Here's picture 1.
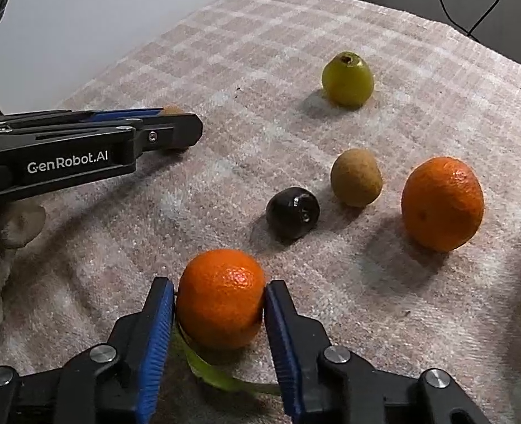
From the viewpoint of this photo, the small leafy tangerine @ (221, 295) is 11.2 cm away.
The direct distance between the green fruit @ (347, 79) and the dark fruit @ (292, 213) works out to 10.1 cm.
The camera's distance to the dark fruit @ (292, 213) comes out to 15.1 cm.
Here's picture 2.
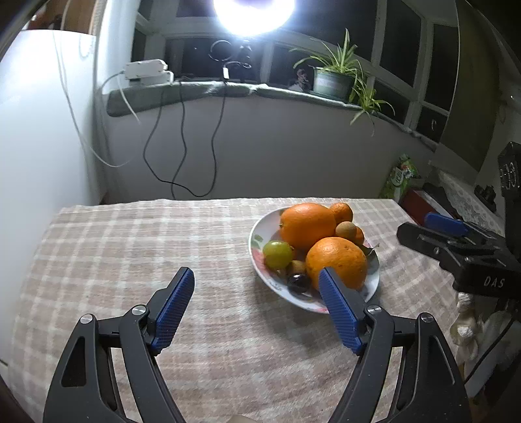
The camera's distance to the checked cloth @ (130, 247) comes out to 23.9 cm.
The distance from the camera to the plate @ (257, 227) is 26.2 cm.
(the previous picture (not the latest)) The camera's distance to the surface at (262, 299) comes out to 12.0 cm.
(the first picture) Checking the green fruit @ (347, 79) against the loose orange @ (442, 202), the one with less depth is the loose orange.
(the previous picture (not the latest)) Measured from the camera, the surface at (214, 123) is 21.5 cm away.
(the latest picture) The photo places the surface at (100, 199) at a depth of 48.8 cm.
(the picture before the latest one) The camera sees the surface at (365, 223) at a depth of 15.9 cm.
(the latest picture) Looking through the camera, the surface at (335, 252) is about 19.5 cm away.
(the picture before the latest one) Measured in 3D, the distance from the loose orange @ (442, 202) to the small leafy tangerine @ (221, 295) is 9.2 cm.
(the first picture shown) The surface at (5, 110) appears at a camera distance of 26.0 cm.
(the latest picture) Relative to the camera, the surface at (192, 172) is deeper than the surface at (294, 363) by 42.6 cm.
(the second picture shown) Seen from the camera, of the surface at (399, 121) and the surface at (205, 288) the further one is the surface at (399, 121).
